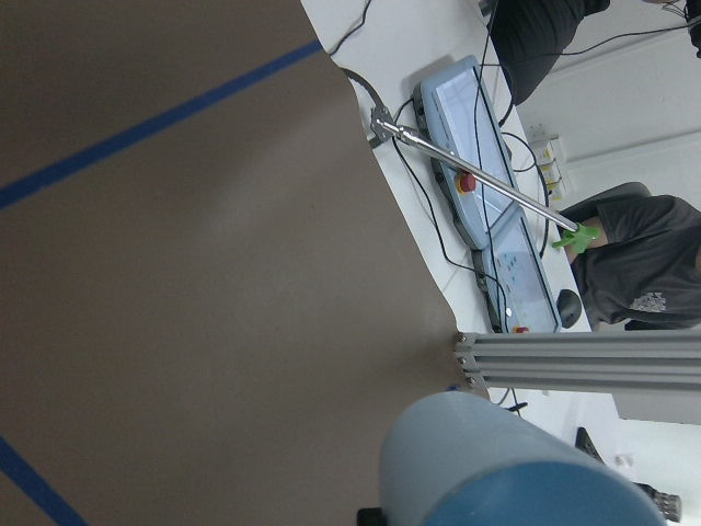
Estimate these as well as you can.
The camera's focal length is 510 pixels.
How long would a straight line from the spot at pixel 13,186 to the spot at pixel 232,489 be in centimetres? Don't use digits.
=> twenty-four centimetres
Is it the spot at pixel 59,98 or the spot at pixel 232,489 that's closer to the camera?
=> the spot at pixel 59,98
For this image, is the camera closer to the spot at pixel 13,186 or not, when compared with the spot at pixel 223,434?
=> yes
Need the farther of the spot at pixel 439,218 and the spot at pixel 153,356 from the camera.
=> the spot at pixel 439,218
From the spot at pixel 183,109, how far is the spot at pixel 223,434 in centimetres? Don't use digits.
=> twenty-three centimetres
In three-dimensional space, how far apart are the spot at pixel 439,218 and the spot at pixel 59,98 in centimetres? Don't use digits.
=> sixty-one centimetres
